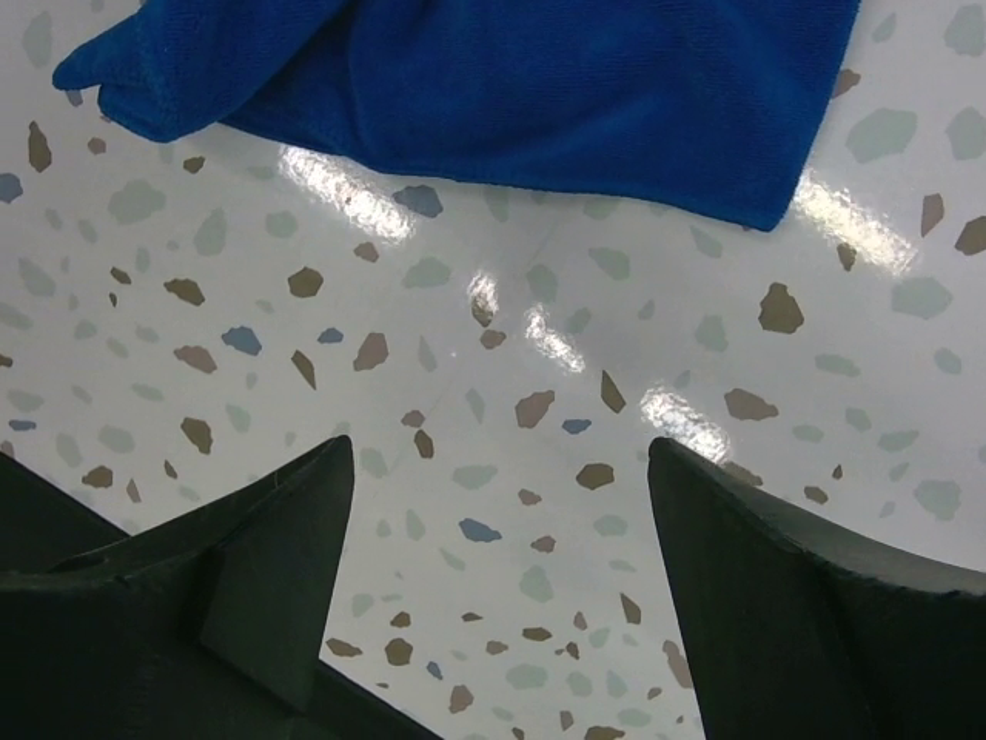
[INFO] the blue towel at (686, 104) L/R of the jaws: Right.
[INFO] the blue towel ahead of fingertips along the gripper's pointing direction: 117 mm.
